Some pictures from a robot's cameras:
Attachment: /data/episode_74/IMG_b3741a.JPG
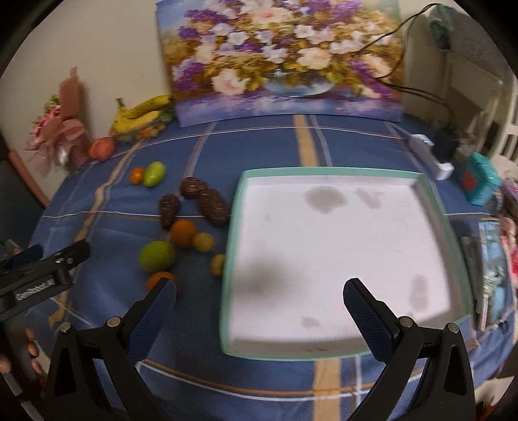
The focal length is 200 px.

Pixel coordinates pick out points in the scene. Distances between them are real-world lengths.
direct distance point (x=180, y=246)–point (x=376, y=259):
9.6 inches.
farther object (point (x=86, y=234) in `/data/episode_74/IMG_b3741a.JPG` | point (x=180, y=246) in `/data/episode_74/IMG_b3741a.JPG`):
Point (x=86, y=234) in `/data/episode_74/IMG_b3741a.JPG`.
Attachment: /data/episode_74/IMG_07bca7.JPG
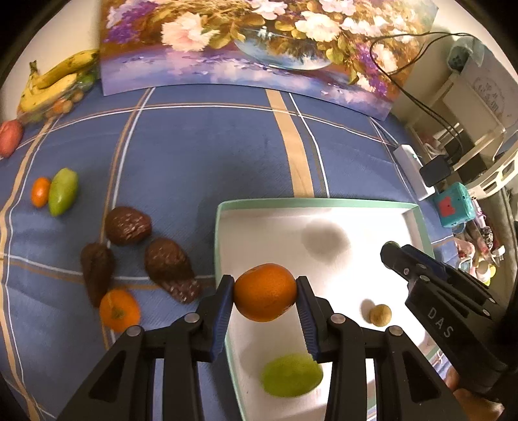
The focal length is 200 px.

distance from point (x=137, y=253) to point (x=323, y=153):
9.7 inches.
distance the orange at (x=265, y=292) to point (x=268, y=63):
12.9 inches.
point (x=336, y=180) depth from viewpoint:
9.1 inches.
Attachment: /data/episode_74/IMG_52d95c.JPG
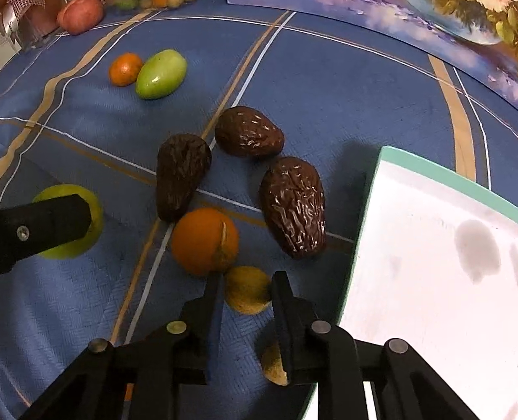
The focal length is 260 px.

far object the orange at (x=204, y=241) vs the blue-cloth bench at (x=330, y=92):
The blue-cloth bench.
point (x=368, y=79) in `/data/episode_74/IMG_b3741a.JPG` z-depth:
12.6 inches.
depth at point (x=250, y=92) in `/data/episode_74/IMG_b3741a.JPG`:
15.3 inches.
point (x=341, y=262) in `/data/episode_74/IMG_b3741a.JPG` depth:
8.3 inches.
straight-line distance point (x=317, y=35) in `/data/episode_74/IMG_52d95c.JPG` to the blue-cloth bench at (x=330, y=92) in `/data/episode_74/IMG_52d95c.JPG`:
4.1 inches.
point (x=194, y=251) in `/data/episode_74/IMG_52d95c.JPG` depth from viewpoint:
4.8 inches.
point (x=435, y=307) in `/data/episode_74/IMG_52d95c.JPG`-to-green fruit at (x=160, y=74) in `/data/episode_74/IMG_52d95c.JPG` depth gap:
1.9 inches.
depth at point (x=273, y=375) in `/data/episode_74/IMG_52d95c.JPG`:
4.2 inches.
